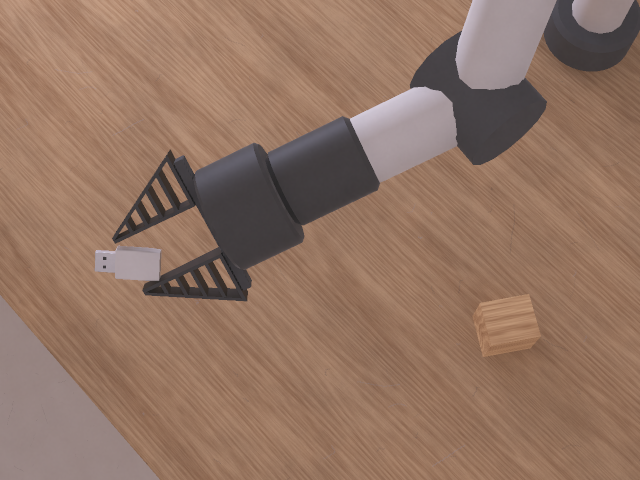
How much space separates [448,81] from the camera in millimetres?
511

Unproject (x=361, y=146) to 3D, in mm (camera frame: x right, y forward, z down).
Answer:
(23, 516, -51)

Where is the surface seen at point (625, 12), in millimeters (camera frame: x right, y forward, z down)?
(224, 691, -167)

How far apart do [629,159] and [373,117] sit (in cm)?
27.7

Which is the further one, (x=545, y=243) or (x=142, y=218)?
(x=545, y=243)

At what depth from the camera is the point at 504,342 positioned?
625mm

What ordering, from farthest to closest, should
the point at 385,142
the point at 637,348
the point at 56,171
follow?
1. the point at 56,171
2. the point at 637,348
3. the point at 385,142

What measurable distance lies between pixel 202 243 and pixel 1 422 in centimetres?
79.6

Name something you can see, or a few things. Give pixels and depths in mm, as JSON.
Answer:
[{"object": "block", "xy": [506, 325], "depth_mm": 630}]

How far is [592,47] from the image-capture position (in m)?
0.706

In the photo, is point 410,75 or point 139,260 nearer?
point 139,260

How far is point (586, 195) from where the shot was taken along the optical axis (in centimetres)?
69.9

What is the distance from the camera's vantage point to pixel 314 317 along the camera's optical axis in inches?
26.14

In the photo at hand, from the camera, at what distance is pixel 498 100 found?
50.1 centimetres

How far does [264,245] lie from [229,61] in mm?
260

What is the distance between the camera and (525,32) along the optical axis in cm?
47.9

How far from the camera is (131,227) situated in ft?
1.770
